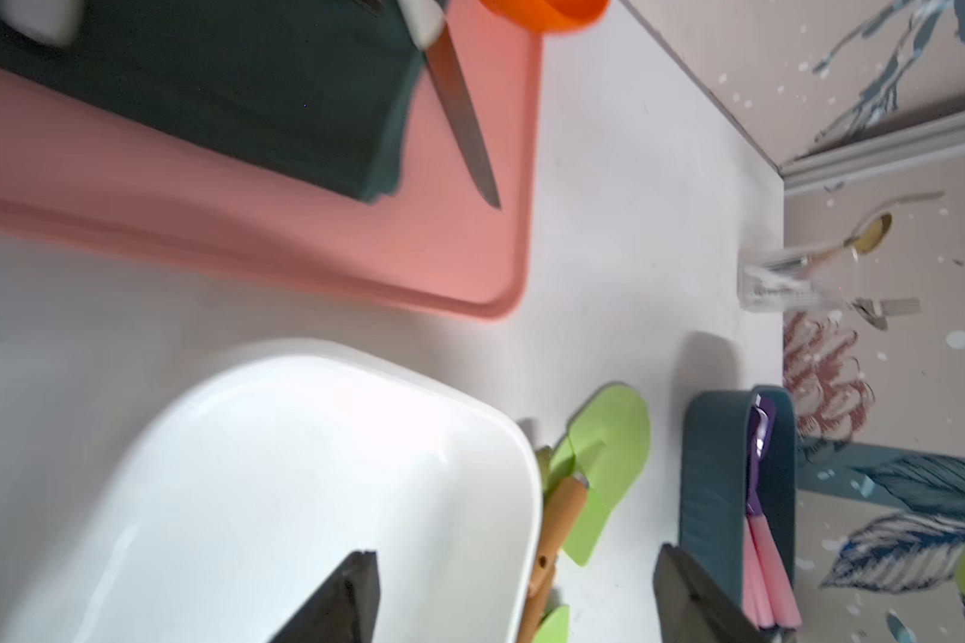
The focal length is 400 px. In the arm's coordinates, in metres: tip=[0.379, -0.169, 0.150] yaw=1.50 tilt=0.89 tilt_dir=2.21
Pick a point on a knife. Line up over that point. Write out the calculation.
Knife: pixel (423, 13)
Where the gripper would land: (326, 462)
Error right in the image: about 0.037 m
Error up in the image: about 0.220 m
Image right, in the arm's axes = (cos(yaw), sin(yaw)) = (cos(1.50), sin(1.50)) = (0.071, 0.997)
Image up, in the arm's axes = (-sin(yaw), cos(yaw)) = (-0.997, 0.071)
Move = error right * image right + error up * image up = 0.037 * (0.071, 0.997) + 0.220 * (-0.997, 0.071) = (-0.217, 0.053) m
New position = tip + move = (0.379, -0.169) + (-0.217, 0.053) = (0.162, -0.116) m
Distance to move = sqrt((-0.217)^2 + 0.053^2) = 0.223 m
Lined up before the move (within 0.02 m)? 0.223 >= 0.02, so no
